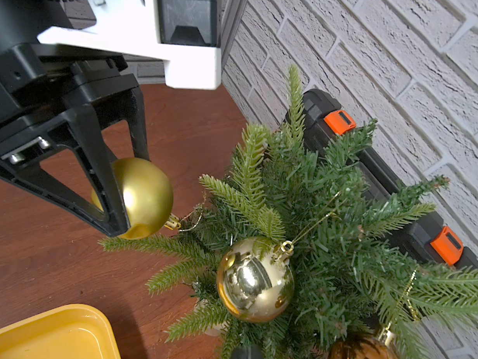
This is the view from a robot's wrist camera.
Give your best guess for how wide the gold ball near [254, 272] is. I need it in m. around 0.055 metres
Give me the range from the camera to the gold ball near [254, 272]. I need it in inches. around 7.0 inches
